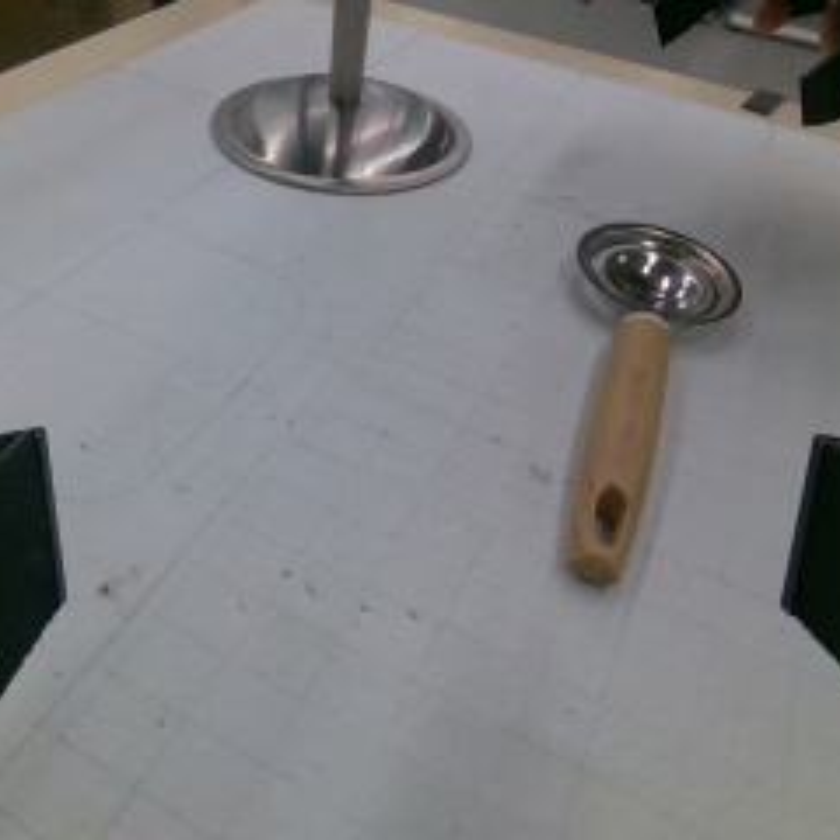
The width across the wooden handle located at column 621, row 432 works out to 2.2 centimetres.
